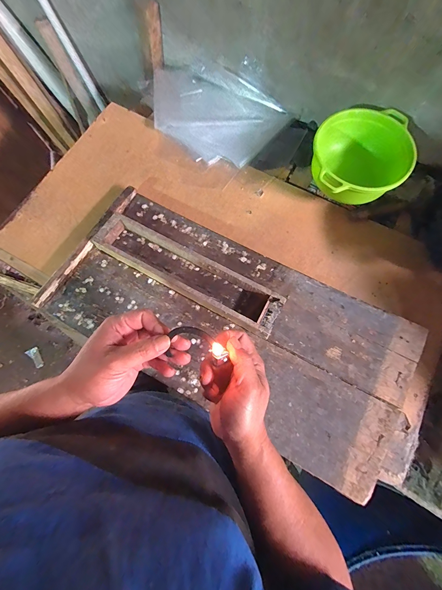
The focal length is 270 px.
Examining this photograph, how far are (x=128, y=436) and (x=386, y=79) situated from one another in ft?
2.627

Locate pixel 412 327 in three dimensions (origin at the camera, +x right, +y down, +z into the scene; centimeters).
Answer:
(39.1, 6.6, 55.5)

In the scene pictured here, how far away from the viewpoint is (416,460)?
0.552m

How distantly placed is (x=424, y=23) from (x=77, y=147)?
2.569ft

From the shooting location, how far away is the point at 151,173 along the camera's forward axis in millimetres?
721

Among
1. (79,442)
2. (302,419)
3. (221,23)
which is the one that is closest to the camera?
(79,442)

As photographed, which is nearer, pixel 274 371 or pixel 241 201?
pixel 274 371

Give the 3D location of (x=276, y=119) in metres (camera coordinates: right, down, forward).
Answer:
(0.151, -0.476, 0.741)

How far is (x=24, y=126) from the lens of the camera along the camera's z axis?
155.6 cm

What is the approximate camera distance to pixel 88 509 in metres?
0.206

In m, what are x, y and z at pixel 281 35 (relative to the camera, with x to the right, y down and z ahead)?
(0.134, -0.576, 0.604)

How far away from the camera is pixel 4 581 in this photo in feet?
0.478

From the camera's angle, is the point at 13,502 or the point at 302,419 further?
the point at 302,419

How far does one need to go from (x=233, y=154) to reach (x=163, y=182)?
19.9cm

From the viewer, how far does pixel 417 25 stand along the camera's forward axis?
47.8 centimetres

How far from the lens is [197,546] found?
20.6cm

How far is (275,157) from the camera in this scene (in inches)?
28.34

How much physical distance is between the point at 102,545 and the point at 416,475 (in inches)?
23.98

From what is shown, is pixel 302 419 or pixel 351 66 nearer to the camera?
pixel 302 419

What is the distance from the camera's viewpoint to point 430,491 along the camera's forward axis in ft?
1.690

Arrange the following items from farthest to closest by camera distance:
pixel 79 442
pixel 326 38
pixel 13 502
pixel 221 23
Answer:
pixel 221 23 > pixel 326 38 > pixel 79 442 > pixel 13 502

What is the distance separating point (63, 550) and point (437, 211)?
79.2 cm

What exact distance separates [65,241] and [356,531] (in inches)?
37.95
